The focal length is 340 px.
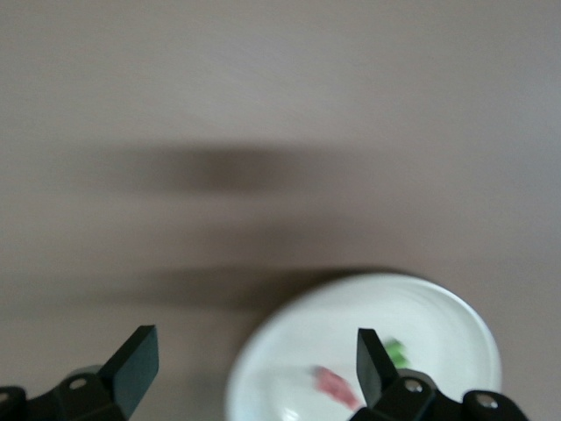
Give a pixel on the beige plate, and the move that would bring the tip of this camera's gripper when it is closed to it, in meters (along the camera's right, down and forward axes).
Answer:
(439, 317), offset (0.127, 0.019, 0.087)

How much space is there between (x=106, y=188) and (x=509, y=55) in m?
0.27

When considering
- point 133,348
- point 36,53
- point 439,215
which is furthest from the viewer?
point 439,215

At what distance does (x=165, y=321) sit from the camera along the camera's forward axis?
0.24 meters

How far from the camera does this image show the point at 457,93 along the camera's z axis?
220 millimetres

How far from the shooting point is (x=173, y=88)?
204 mm

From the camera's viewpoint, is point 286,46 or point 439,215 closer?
point 286,46

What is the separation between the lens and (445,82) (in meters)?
0.22

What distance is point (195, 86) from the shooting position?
20.5 cm

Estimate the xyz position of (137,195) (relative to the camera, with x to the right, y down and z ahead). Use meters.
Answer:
(-0.093, -0.011, 0.217)

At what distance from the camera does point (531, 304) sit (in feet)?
0.87

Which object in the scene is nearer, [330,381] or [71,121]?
[71,121]

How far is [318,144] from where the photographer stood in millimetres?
220

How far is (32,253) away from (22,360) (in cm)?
8.2

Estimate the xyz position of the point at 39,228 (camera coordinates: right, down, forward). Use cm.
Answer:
(-15.7, 1.1, 21.6)

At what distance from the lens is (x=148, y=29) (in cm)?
19.5

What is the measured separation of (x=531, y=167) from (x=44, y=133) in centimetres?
32.3

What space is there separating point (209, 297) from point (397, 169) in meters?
0.16
